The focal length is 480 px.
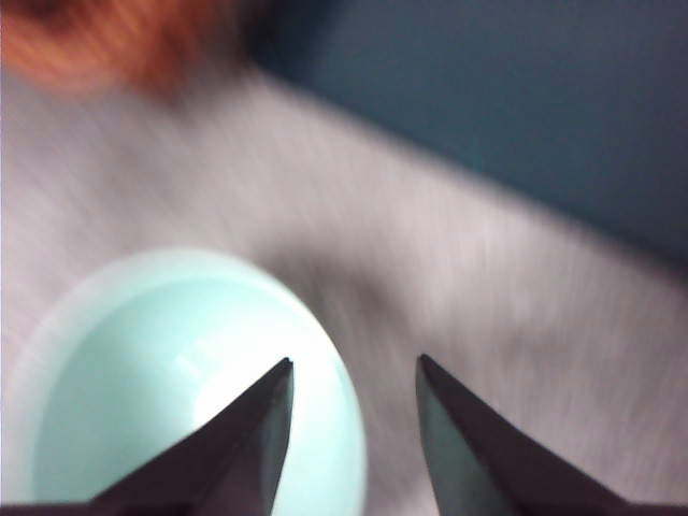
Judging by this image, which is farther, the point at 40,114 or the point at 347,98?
the point at 40,114

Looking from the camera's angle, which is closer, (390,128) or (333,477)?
(333,477)

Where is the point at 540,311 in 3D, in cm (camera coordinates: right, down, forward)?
(7.3, 2.1, 18.9)

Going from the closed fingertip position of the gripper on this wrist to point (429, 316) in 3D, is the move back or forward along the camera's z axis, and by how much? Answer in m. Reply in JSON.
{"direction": "forward", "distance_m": 0.074}

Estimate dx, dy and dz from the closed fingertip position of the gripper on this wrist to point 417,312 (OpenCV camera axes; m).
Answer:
(0.026, -0.007, 0.075)

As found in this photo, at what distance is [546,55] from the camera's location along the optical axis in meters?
0.206

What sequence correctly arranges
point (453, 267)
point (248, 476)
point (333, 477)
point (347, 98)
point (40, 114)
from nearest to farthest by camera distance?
point (248, 476) → point (333, 477) → point (453, 267) → point (347, 98) → point (40, 114)

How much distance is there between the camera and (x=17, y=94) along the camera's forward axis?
0.262 m

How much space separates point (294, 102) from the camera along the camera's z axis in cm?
22.9

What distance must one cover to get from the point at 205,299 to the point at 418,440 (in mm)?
100

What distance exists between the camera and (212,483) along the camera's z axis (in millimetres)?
71

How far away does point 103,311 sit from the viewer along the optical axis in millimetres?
178

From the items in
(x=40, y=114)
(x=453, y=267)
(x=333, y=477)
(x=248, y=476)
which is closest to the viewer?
(x=248, y=476)

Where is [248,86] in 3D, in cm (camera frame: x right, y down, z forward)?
(-5.0, -8.2, 23.5)

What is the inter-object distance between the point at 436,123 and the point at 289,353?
11.7 centimetres

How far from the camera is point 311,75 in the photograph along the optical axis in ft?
0.742

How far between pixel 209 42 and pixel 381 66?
0.090 m

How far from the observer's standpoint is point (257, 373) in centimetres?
20.5

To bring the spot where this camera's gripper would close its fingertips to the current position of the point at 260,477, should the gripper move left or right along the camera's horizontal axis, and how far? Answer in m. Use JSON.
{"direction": "left", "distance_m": 0.019}

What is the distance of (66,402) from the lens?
175mm

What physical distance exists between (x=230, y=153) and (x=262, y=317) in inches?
3.19

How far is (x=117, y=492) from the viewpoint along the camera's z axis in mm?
69

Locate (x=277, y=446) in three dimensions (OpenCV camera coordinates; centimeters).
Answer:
(-1.6, 4.1, 10.4)

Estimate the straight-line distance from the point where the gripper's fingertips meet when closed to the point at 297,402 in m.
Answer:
0.086

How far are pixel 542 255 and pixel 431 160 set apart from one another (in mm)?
61

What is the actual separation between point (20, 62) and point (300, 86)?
110mm

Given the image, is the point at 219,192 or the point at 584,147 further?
the point at 219,192
